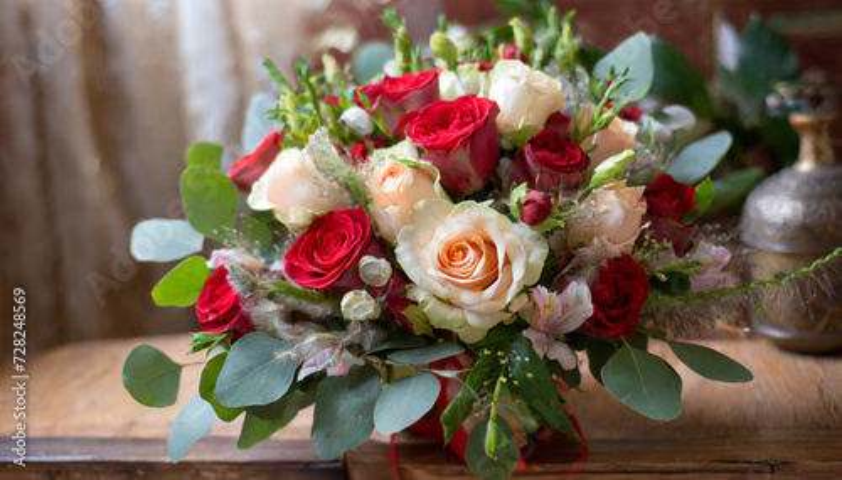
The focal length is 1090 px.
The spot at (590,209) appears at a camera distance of 60.3cm.
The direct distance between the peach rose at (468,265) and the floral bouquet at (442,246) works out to 1.8cm.
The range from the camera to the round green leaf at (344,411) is 62.4cm.
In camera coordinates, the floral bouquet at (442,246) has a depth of 60.1cm.
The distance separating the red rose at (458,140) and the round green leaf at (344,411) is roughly 16.8cm.
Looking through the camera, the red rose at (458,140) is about 61.5cm away.
